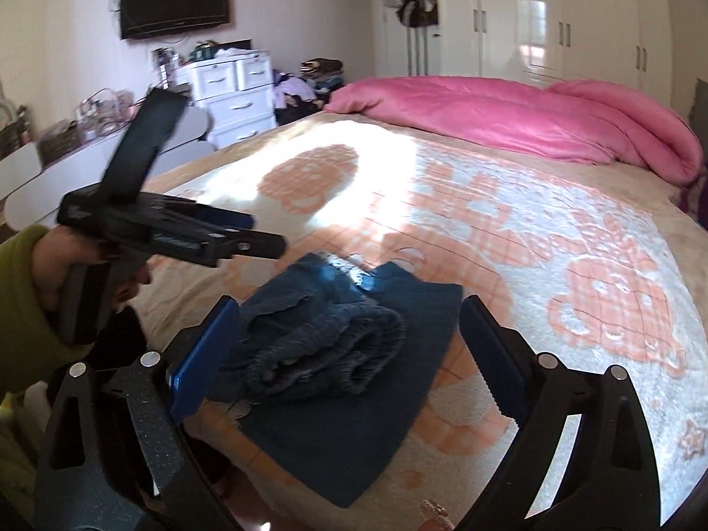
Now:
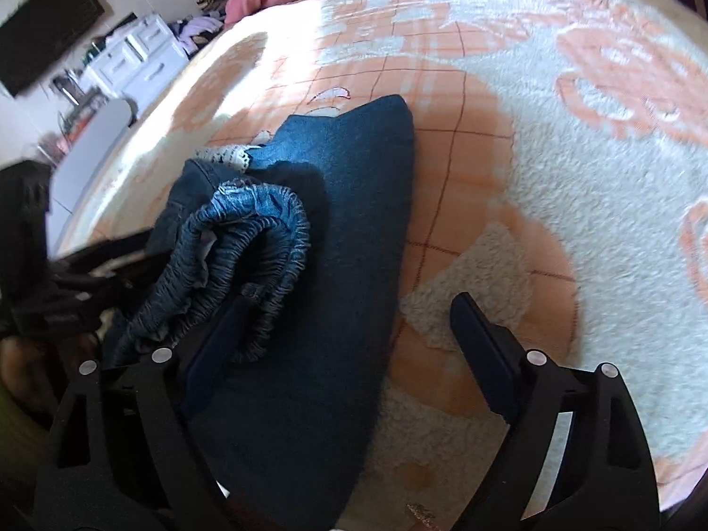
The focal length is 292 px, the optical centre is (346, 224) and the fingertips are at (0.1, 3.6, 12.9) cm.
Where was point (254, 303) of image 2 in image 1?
[359, 364]
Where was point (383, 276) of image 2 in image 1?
[427, 377]
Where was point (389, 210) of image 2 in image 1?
[439, 348]
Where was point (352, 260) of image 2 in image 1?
[414, 364]
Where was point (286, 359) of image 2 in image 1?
[364, 398]
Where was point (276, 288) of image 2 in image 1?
[376, 361]
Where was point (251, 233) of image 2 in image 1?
[368, 329]
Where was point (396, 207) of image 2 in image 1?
[440, 347]
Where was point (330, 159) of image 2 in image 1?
[414, 306]
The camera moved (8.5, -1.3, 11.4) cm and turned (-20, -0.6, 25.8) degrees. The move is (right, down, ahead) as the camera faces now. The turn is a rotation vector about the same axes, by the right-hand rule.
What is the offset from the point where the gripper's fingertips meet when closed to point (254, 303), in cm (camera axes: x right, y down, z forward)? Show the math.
Same point in image 1: (359, 364)
Lens distortion: too large to triangulate
Depth ~ 11.9 cm
Right of the camera ~ -4.0 cm
Down from the camera ~ 3.5 cm
Offset = (right, down, depth) - fingertips = (-4.0, 3.5, 11.9) - (0.1, 3.6, 12.9) = (-4.1, -0.1, -1.0) cm
Would closing now pinch that exact spot? maybe
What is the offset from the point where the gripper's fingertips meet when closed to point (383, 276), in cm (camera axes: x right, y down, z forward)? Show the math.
Same point in image 1: (427, 377)
Lens distortion: too large to triangulate
Depth ~ 12.6 cm
Right of the camera = (x - centre x) * depth / focal length = (383 - 346) * 12.6 / 292 = 1.6 cm
Down from the camera = (y - centre y) * depth / focal length = (276 - 224) * 12.6 / 292 = 2.2 cm
Offset = (right, down, depth) - fingertips = (1.6, 2.2, 12.6) - (0.1, 3.6, 12.9) = (1.5, -1.4, -0.3) cm
Would closing now pinch that exact spot? maybe
